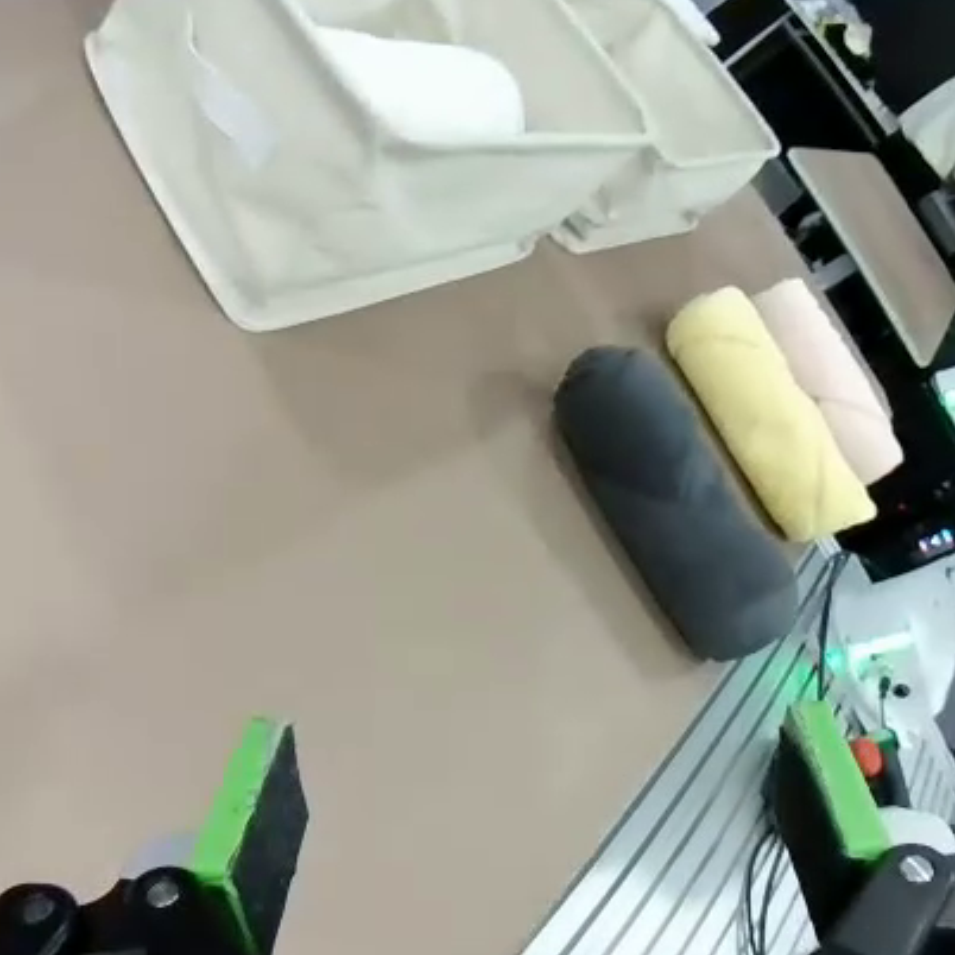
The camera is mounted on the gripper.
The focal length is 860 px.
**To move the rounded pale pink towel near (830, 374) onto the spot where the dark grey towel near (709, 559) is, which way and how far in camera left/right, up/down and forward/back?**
7.2 in left, then 6.0 in down, then 11.2 in back

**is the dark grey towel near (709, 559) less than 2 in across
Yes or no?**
No

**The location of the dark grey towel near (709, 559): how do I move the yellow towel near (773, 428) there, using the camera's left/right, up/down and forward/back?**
3.4 in left, then 3.5 in down, then 6.3 in back

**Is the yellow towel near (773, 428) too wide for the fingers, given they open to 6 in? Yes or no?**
No

